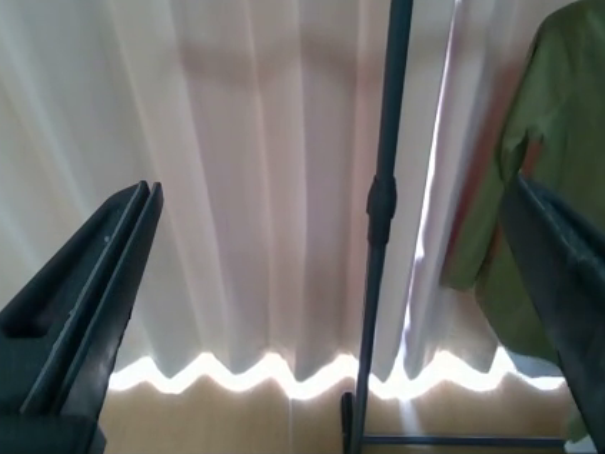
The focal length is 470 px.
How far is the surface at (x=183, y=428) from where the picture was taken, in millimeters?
1145 mm
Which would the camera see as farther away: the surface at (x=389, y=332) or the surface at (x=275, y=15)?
the surface at (x=389, y=332)
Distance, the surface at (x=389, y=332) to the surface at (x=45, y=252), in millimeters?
758 mm
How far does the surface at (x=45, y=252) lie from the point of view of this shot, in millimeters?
912 mm
